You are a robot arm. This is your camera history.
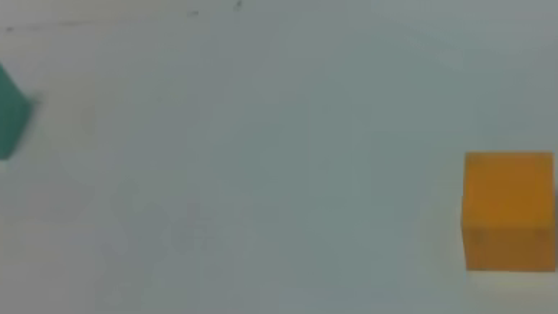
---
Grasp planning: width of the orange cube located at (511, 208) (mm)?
Approx. 39 millimeters

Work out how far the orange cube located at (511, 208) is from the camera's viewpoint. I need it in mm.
Approx. 378 millimeters

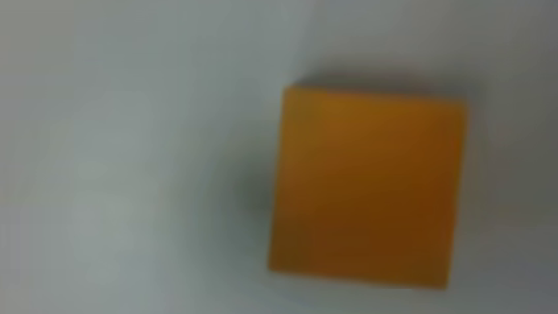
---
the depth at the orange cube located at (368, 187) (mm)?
Approx. 174 millimeters

